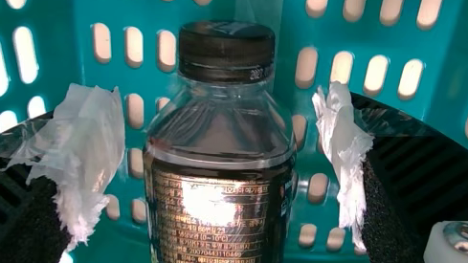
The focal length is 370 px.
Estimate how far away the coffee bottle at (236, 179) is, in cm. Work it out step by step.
Actual span: about 6.3 cm
Opposite edges: (144, 179), (295, 179)
Span in pixels = 295 - 144 = 151 px
Depth = focal length * actual span / span in pixels = 370 * 6.3 / 151 = 15.4 cm
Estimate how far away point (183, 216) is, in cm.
15.0
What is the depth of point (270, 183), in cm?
14.6
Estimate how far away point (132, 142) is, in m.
0.225
